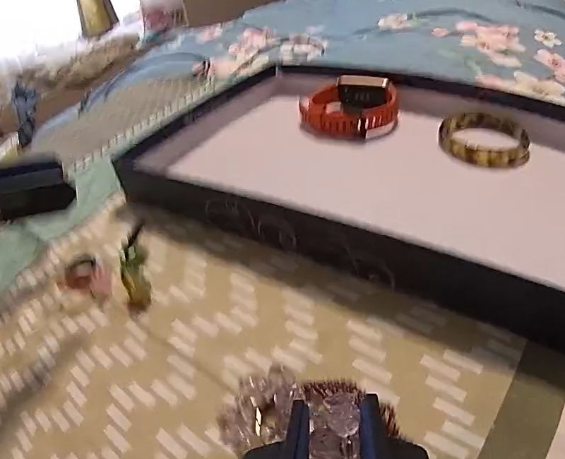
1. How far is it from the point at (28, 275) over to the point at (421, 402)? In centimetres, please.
About 24.5 centimetres.
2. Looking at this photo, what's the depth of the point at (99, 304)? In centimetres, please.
Maybe 21.2 centimetres.
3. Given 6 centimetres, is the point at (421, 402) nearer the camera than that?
No.
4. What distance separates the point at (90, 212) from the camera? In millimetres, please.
Maybe 290 millimetres.
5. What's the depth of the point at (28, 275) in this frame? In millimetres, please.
Maybe 249 millimetres.
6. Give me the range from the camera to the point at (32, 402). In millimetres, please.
Depth: 169 millimetres.
